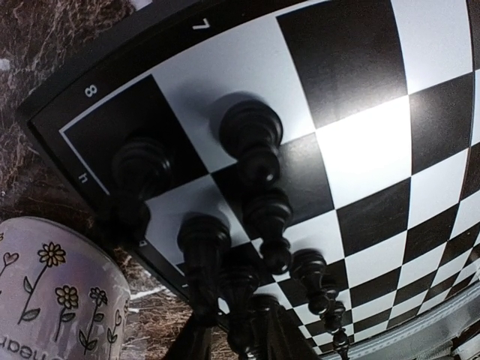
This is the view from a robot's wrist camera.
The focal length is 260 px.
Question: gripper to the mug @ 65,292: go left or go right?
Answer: Left.

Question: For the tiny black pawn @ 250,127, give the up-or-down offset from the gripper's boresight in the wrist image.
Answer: Up: 3 inches.

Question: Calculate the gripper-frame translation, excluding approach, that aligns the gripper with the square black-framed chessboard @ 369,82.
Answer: Right: 1 inch, then up: 3 inches.

